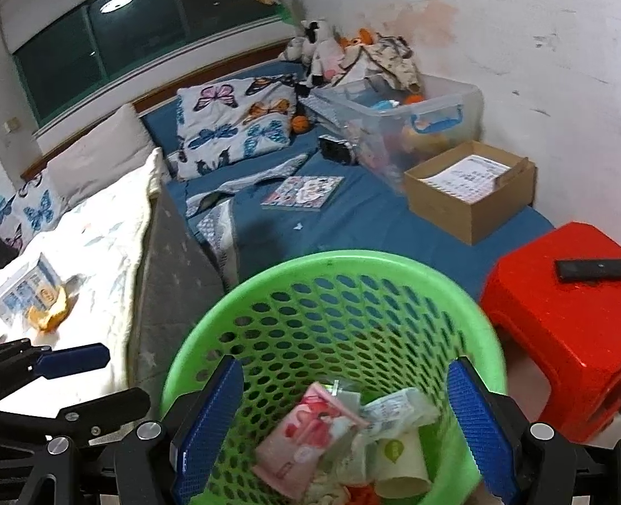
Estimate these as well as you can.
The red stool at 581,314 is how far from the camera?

37.1 centimetres

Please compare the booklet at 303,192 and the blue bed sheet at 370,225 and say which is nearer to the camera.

the blue bed sheet

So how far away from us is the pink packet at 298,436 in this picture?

31.7 centimetres

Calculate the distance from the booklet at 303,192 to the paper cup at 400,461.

82.8 centimetres

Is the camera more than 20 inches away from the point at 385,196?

yes

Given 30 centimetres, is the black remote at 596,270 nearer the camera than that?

no

